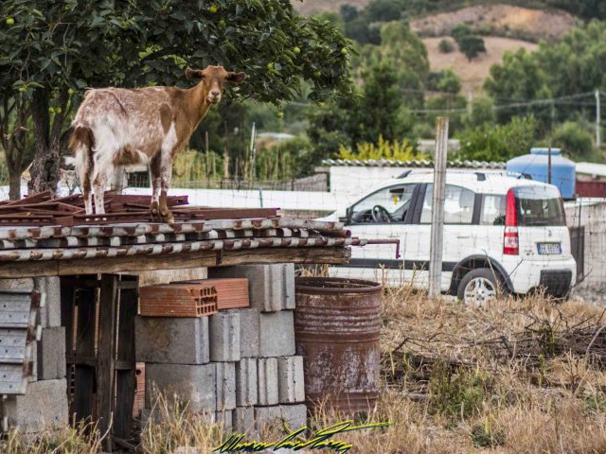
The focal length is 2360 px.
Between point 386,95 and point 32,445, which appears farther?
point 386,95

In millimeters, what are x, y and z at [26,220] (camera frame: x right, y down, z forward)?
(-1819, -41, 15517)

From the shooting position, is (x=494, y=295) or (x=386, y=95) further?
(x=386, y=95)

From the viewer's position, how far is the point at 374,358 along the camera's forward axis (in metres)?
17.7

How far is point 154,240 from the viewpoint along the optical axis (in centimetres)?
1534

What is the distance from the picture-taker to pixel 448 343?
22.7 metres

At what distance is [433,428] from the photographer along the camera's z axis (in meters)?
17.5

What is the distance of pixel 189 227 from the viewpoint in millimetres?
15768

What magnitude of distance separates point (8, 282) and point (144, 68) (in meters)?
5.82

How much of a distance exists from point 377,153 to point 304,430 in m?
39.1

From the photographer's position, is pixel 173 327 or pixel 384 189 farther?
pixel 384 189

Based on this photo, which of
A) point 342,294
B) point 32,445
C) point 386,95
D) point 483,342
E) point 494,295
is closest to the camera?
point 32,445

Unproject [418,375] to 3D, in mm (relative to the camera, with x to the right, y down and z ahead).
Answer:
(1013, 1294, 20587)

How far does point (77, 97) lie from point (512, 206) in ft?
33.3

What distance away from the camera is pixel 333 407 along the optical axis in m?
17.2

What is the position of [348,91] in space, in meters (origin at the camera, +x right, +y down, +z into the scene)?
(0.44, -1.31, 22.69)

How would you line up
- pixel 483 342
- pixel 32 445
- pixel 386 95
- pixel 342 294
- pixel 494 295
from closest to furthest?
pixel 32 445, pixel 342 294, pixel 483 342, pixel 494 295, pixel 386 95

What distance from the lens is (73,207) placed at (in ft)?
52.5

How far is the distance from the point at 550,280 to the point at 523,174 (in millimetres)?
4916

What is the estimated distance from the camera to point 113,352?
15826mm

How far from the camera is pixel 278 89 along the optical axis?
20593mm

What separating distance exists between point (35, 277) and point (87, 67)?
15.1ft

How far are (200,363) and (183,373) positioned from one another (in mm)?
130
